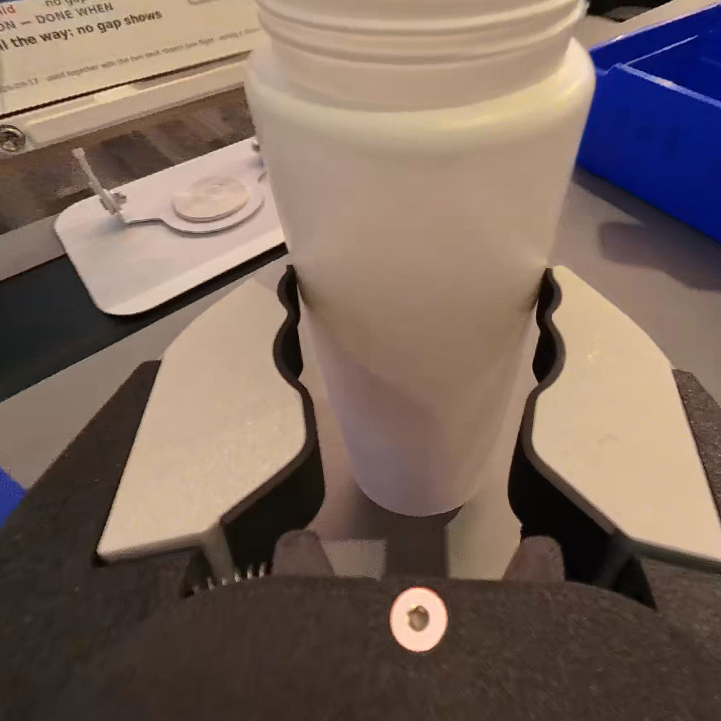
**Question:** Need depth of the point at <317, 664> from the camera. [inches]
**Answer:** 2.0 in.

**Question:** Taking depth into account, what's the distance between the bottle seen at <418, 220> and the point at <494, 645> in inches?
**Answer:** 2.5 in.

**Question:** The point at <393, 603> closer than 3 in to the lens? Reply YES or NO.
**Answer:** YES.

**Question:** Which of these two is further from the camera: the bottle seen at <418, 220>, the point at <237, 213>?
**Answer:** The point at <237, 213>.

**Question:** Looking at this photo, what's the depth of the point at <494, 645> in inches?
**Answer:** 2.0 in.

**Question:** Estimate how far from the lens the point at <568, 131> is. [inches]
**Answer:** 3.0 in.

